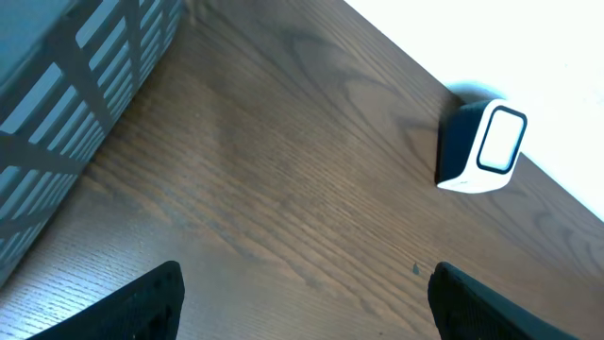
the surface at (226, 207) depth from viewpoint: 12.8 in
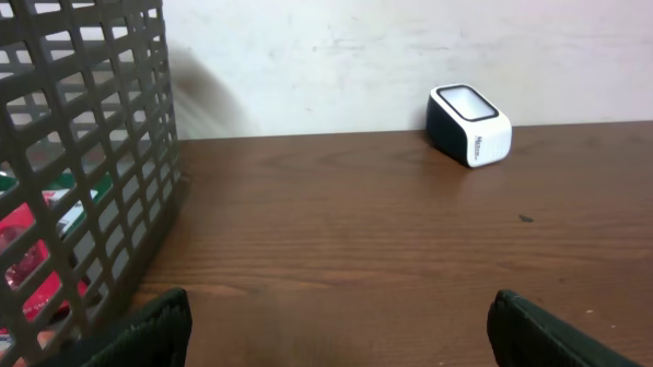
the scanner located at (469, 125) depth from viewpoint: 19.1 in
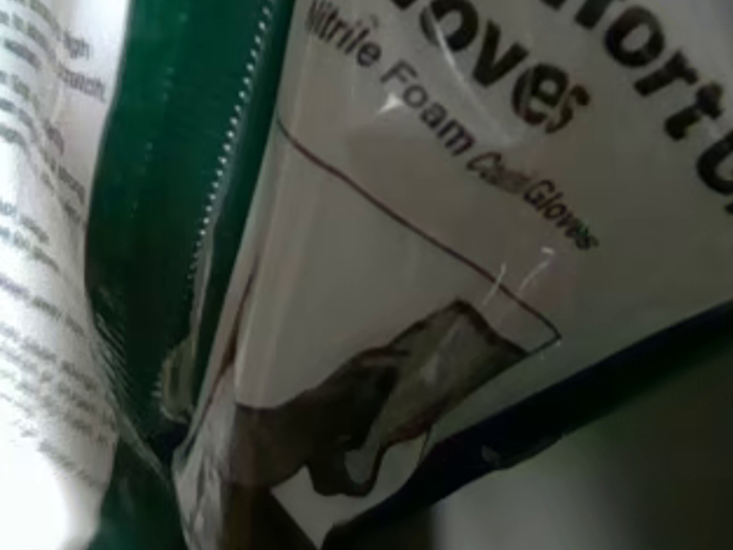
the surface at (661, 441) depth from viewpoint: 6.2 in
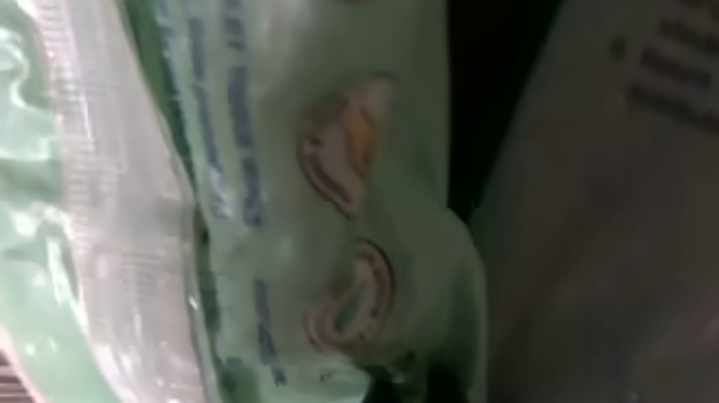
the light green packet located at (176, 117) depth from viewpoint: 2.9 in
